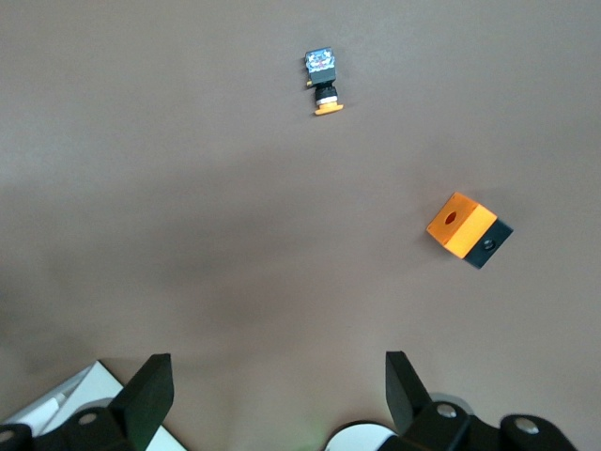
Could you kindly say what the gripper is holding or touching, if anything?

The gripper does not appear to be holding or touching anything.

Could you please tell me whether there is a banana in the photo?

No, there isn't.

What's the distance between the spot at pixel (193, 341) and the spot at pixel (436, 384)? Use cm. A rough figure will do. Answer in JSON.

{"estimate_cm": 44}

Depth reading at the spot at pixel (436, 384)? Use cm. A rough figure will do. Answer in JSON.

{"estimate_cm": 65}

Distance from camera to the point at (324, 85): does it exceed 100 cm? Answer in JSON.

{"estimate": false}

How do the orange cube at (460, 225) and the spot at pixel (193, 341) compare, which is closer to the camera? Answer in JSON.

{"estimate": "orange cube at (460, 225)"}

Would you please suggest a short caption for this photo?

Small objects on a plain surface below a gripper

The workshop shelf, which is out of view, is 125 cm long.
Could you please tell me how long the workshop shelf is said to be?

The workshop shelf is said to be 125 cm long.

